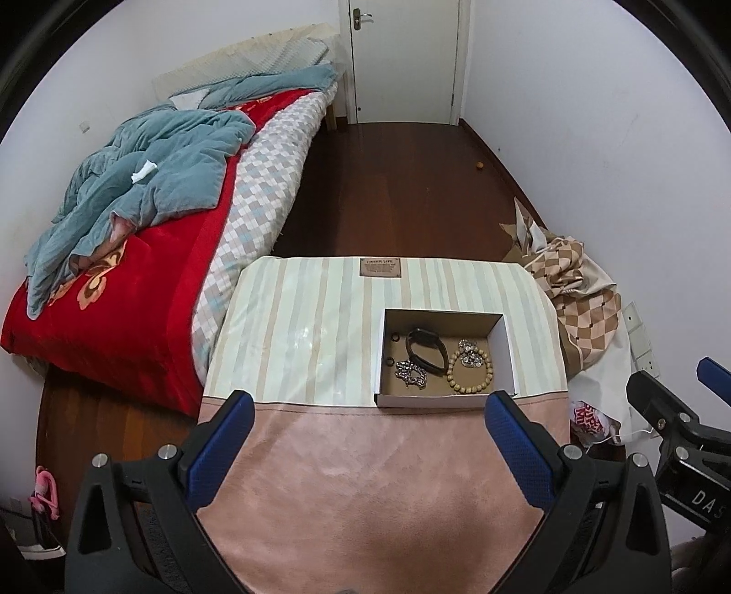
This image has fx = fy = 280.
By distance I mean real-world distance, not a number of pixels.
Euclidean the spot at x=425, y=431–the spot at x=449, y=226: 108 cm
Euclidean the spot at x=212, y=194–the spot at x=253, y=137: 43 cm
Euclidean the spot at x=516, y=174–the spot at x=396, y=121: 121 cm
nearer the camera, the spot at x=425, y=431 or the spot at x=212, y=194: The spot at x=425, y=431
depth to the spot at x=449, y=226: 124 cm
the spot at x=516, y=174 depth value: 131 cm
